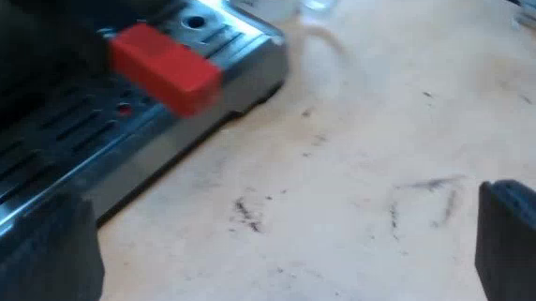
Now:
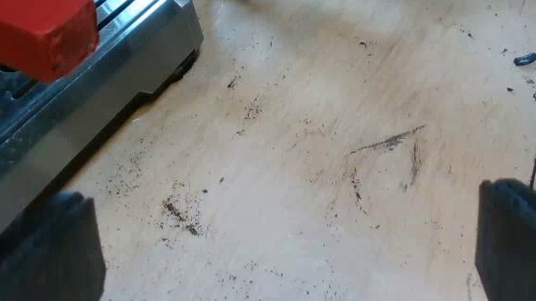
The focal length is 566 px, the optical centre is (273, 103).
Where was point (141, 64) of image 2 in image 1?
[236, 88]
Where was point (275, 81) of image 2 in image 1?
[344, 116]
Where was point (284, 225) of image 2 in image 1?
[328, 237]
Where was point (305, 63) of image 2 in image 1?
[372, 104]
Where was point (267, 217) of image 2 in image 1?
[316, 228]
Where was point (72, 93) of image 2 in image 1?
hidden
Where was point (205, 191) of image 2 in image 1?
[269, 198]
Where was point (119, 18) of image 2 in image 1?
[227, 48]
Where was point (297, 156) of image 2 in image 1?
[349, 183]
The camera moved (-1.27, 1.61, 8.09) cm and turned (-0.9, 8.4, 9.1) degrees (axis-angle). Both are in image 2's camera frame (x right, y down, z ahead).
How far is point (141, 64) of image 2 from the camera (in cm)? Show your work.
Match in image 1: (236, 88)
Lens distortion: small
Without the rotation = (236, 88) rotated by (0.9, -8.4, -9.1) degrees = (149, 92)
Parallax in y = 92 − 64 = 28 px
Pixels from centre = 92 − 103 = -11 px
Depth = (focal length × move down − pixels from centre × move ahead) / parallax = (566 × 1.61 − (-11) × 8.09) / 28 = (911.26 − (-88.99)) / 28 = 1000.25 / 28 = 35.7 cm
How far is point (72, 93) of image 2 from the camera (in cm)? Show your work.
Match in image 1: hidden, so can't triangulate
Depth ≈ 31.9 cm
